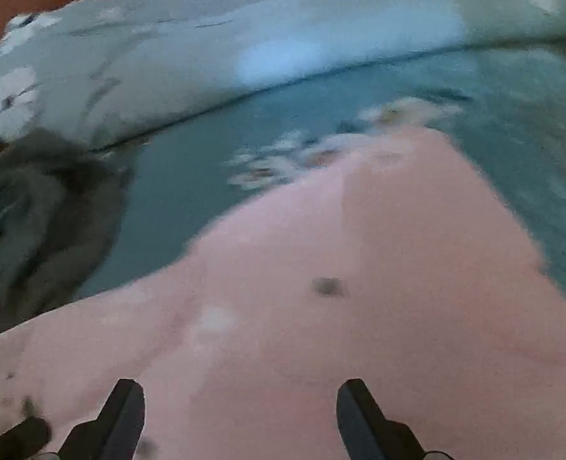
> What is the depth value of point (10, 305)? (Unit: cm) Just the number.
31.5
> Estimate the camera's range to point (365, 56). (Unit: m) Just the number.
0.415
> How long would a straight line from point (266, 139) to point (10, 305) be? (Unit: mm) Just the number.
311
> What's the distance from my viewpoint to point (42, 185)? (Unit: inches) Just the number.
14.1
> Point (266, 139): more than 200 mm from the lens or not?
yep
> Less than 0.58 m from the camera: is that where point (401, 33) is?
yep
